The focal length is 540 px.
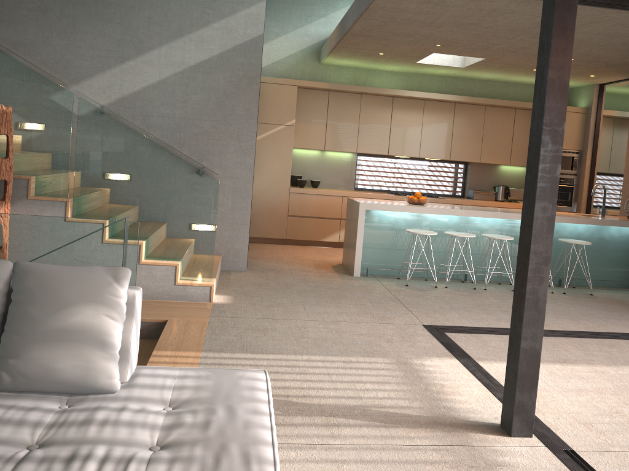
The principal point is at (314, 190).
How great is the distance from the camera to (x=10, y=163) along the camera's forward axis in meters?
4.51

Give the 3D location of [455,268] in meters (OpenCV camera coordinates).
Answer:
(1.78, 0.99, 6.87)

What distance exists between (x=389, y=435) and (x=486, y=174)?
7335 mm

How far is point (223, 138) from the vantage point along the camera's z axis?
6.25 meters

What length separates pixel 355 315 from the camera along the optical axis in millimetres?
4892

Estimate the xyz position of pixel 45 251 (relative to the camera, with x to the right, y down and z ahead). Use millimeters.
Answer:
(-1381, 314, 2783)

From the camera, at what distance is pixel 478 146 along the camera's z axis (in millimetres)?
8994

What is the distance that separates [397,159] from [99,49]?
205 inches

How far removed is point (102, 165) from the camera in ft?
15.8

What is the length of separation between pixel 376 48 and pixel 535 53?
80.6 inches

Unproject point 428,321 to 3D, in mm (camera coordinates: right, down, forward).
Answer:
(1024, 1185, 4880)

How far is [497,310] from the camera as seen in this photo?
5.49m

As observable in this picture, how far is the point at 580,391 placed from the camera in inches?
142

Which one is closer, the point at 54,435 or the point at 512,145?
the point at 54,435

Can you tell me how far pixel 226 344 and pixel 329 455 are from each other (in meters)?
1.53

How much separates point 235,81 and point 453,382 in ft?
13.4

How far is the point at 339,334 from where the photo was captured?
432cm

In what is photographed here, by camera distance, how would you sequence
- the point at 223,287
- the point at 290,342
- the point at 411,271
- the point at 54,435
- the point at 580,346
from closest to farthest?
the point at 54,435 → the point at 290,342 → the point at 580,346 → the point at 223,287 → the point at 411,271

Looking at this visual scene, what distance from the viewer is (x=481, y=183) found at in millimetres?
9454

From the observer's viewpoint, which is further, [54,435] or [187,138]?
[187,138]

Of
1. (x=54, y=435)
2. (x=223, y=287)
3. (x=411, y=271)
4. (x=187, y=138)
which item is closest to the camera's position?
(x=54, y=435)

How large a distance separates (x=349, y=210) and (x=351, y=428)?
14.4 feet

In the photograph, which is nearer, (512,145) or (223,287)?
(223,287)
